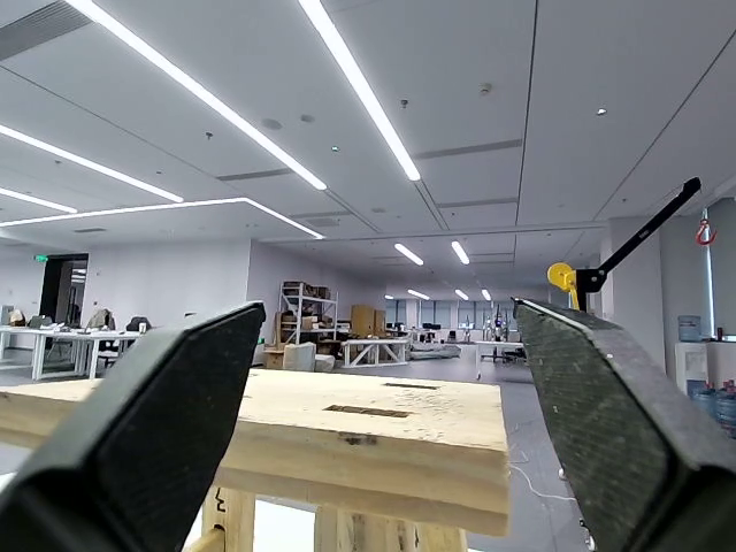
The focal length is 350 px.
The z-distance from the camera to point (133, 405) is fifty-seven millimetres.
When point (214, 339) and point (676, 419) are compared by camera distance, the farther is point (214, 339).
Point (171, 405) sits sixty-three millimetres from the camera.
Taking depth into account, point (214, 339) and point (676, 419) are eighty-four millimetres apart.
The camera sees point (179, 443) at a depth of sixty-five millimetres.
The offset in depth of point (221, 436) relative to point (711, 422) is twenty-seven millimetres.
Point (221, 436) lies at a distance from point (711, 422) of about ninety millimetres.
